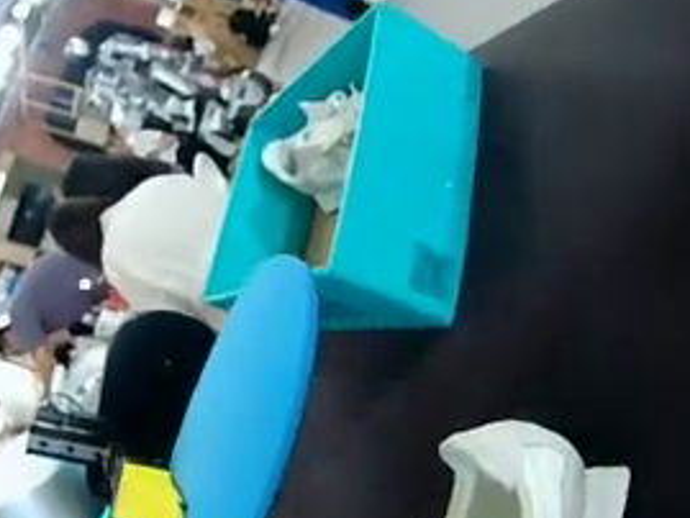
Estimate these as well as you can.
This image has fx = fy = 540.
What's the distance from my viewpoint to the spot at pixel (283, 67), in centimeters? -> Around 429.9 centimeters.
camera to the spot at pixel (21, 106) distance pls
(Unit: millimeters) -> Around 5893 millimeters.
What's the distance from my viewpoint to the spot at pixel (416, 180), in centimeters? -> It's roughly 49.3 centimeters from the lens.
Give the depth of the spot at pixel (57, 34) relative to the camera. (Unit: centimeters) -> It's about 567.2 centimeters away.
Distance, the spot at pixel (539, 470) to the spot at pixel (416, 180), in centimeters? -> 29.4 centimeters or so.
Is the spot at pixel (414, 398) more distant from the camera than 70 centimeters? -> no
